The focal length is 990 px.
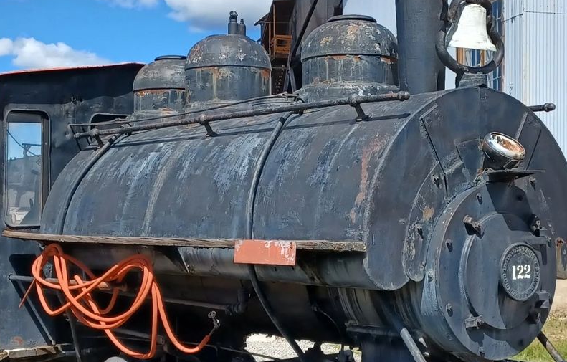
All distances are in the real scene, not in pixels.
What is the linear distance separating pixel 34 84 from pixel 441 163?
4092mm

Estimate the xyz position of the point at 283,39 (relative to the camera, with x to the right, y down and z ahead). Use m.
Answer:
(0.00, -3.80, 26.97)

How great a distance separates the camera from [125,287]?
7217 millimetres

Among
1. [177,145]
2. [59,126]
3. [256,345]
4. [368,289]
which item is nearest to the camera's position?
[368,289]

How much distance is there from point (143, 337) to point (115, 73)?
264cm

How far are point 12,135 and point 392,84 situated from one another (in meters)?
3.26

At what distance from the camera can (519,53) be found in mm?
15442

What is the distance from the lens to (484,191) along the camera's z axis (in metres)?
5.40

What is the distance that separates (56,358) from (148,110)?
2.23 m

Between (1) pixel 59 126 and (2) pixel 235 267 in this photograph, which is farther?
(1) pixel 59 126

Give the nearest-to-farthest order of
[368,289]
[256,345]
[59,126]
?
[368,289], [59,126], [256,345]

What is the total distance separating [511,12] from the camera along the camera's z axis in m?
15.7

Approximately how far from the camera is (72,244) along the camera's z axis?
24.6ft

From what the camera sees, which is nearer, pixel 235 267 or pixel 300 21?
pixel 235 267

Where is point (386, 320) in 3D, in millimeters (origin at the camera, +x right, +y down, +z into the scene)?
(575, 774, 5465)

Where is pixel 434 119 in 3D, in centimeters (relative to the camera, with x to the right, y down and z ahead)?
(81, -33, 535)

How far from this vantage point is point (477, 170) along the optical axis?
552 cm

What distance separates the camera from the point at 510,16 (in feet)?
51.7

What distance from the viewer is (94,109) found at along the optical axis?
28.0 ft

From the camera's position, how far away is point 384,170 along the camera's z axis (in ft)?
16.8

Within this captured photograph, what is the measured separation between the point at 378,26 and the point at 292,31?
2016 cm

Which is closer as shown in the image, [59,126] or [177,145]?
[177,145]

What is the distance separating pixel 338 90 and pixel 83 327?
303cm
